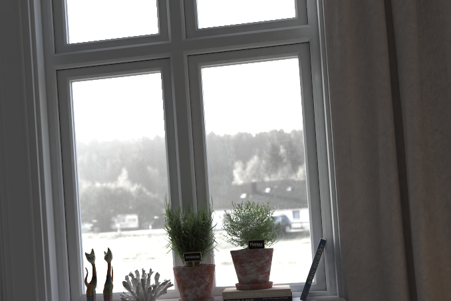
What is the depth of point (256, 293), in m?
2.072
